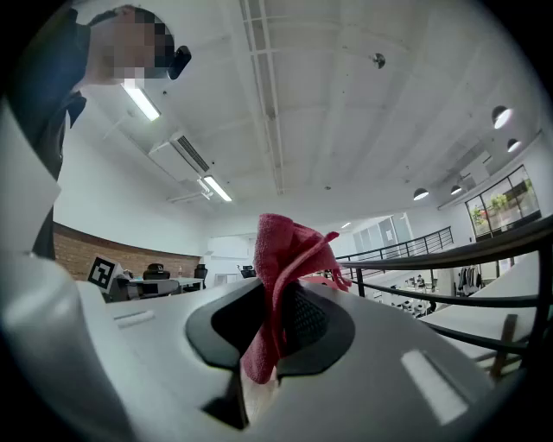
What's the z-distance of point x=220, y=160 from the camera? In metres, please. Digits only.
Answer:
2.61
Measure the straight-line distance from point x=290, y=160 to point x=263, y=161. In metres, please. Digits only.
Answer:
0.67
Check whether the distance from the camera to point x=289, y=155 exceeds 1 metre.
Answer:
Yes
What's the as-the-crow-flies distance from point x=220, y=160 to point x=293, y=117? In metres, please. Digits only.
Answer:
1.73
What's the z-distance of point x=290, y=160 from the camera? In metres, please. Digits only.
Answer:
2.95
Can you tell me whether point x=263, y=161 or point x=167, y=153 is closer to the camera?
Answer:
point x=167, y=153
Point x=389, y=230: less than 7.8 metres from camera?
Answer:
Yes
